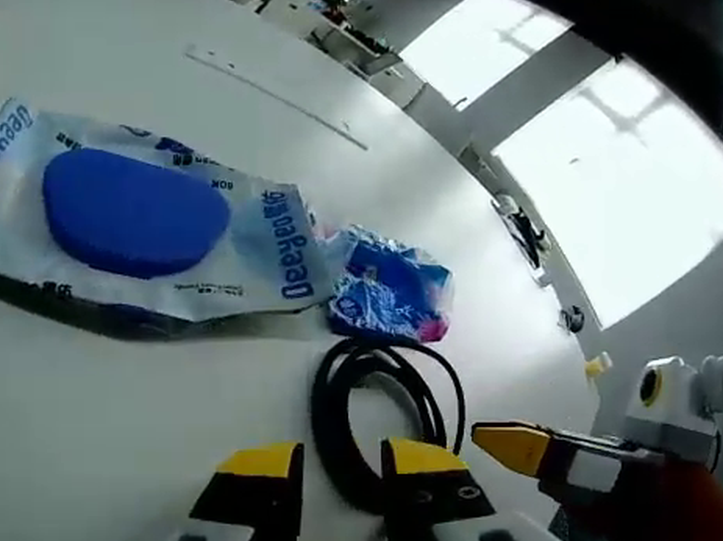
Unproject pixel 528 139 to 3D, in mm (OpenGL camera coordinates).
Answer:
(1472, 1174, -2474)

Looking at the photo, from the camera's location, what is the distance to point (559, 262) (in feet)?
6.875

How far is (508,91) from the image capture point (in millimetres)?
2642

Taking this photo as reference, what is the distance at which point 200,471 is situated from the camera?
0.100 meters

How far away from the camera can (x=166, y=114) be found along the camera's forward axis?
0.663 feet

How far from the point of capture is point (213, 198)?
0.174 metres

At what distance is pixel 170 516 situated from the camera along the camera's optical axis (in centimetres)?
8.0

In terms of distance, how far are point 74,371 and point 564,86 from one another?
337.3 cm

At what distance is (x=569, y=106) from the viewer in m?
2.203

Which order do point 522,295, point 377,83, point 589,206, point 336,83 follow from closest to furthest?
point 336,83 < point 522,295 < point 589,206 < point 377,83

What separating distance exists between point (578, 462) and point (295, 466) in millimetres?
156

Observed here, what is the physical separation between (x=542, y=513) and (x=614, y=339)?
2.063 m

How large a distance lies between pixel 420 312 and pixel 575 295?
2.233 meters

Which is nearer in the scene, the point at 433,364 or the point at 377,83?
the point at 433,364

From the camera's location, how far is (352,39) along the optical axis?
9.224 ft

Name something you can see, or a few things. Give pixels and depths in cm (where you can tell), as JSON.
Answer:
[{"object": "white counter", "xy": [38, 440]}, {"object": "flat blue-and-white packet", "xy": [130, 222], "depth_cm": 12.5}, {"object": "small blue printed pouch", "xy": [391, 290], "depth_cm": 26.2}, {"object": "coiled black cable", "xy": [383, 399]}]

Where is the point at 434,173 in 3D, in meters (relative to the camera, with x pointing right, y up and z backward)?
(0.171, 0.226, -0.732)

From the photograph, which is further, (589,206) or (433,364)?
(589,206)
